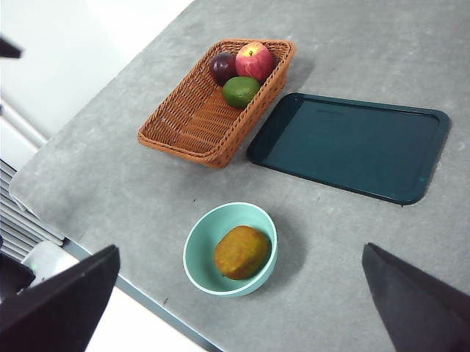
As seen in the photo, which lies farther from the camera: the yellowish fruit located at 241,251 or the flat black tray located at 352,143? flat black tray
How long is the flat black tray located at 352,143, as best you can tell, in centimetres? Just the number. 27.1
